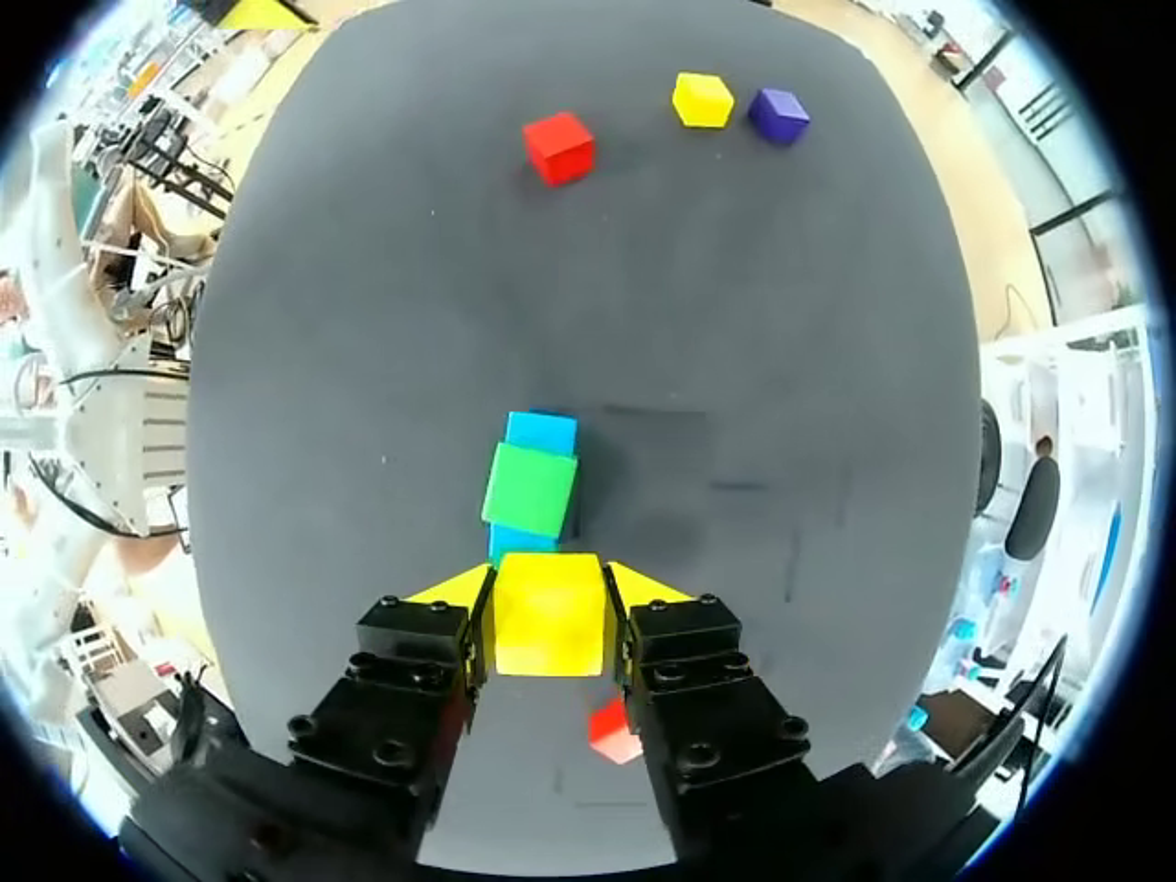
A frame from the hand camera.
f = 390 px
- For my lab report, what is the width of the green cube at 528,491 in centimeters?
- ~2.9 centimeters
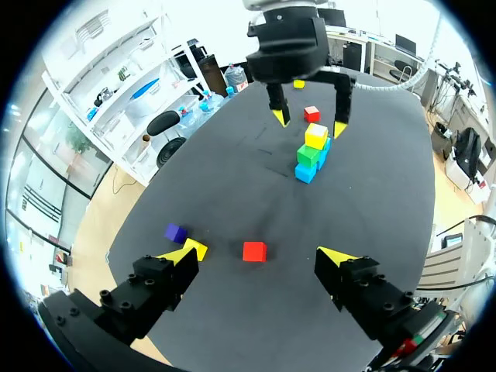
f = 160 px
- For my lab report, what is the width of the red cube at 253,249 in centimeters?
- ~3.4 centimeters
